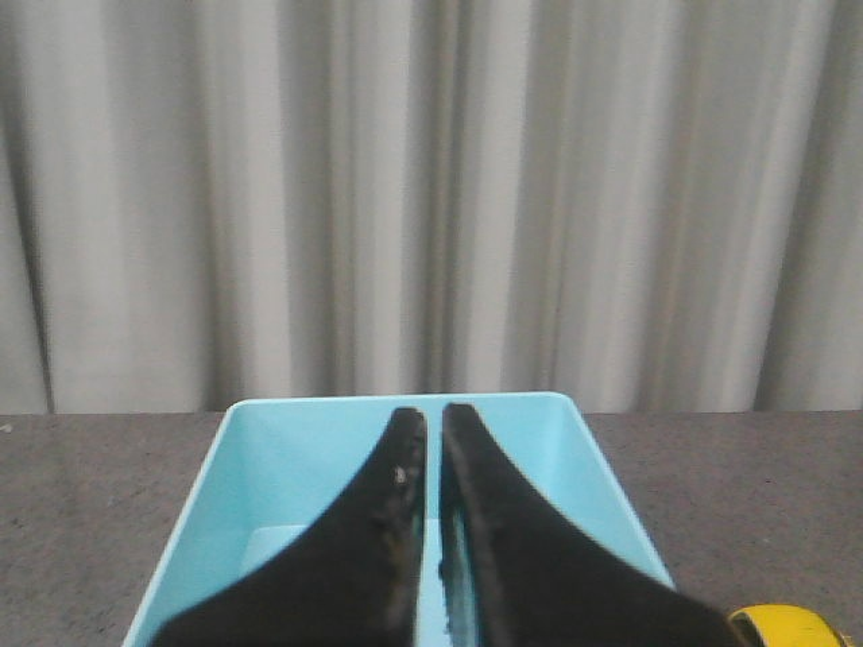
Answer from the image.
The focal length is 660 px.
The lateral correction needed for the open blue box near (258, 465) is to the left.
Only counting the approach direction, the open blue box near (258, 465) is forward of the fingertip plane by 302mm.
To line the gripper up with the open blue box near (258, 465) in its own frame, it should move 118mm to the left and 204mm down.
